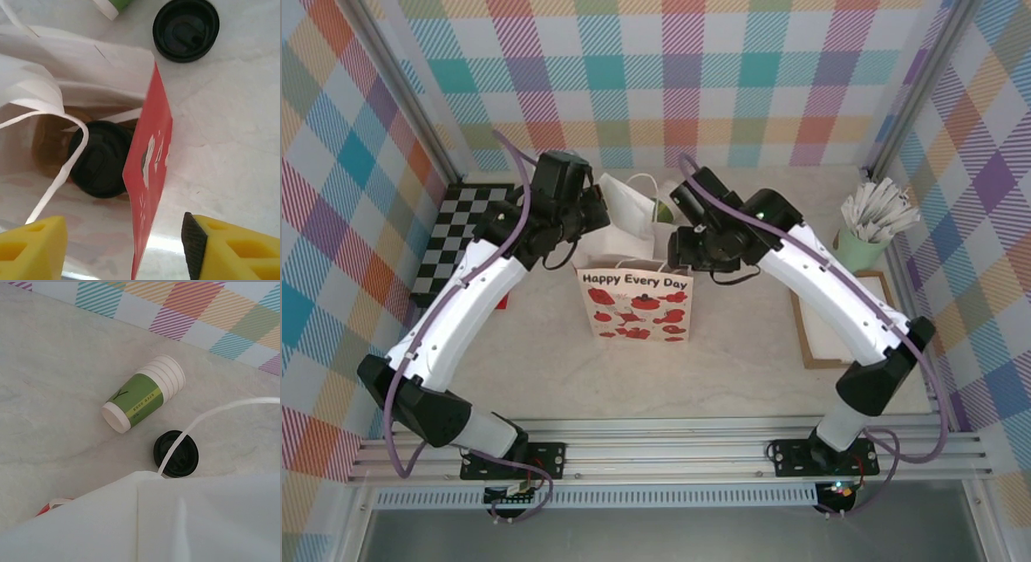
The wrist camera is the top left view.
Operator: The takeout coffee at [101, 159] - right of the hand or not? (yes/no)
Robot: No
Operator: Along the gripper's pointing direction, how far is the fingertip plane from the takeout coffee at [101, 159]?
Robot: Around 147 mm forward.
